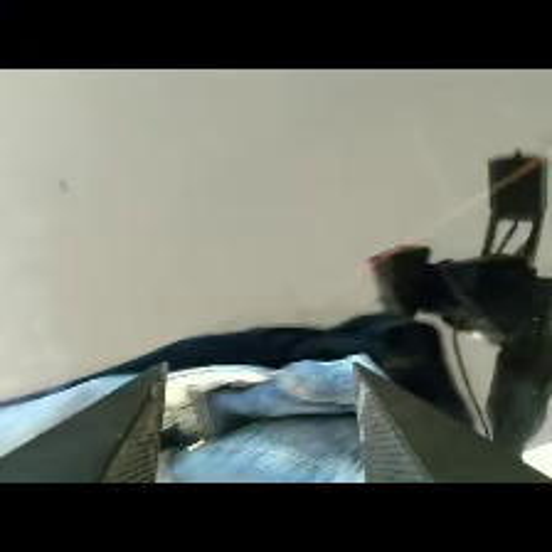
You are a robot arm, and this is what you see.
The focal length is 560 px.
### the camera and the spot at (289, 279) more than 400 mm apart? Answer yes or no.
No

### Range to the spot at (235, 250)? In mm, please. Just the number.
302

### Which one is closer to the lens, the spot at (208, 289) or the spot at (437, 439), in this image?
spot at (437, 439)

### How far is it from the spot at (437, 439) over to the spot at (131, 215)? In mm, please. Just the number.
244

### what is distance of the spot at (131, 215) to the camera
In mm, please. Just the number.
321

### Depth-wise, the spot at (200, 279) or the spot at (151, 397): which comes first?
spot at (151, 397)

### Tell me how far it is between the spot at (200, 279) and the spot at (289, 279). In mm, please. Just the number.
51

